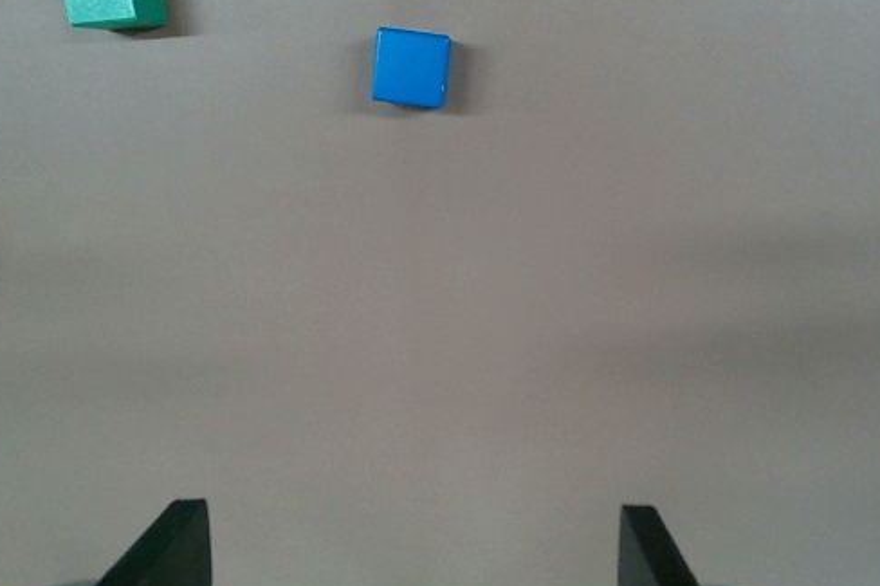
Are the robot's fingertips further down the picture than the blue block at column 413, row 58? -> yes
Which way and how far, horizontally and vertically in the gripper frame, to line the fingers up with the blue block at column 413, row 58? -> left: 2.3 centimetres, then up: 16.6 centimetres
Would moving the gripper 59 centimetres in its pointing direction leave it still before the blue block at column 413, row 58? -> no
